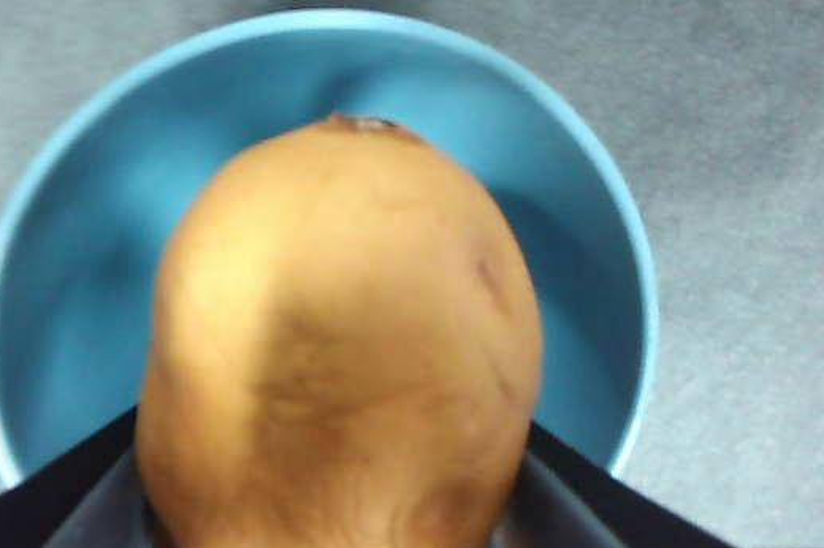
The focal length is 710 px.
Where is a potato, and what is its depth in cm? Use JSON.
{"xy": [341, 384], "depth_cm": 7.9}
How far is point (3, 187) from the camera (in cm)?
17.2
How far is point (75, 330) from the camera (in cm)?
14.3
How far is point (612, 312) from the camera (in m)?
0.141
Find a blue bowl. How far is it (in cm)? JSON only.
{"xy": [94, 209], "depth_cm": 13.8}
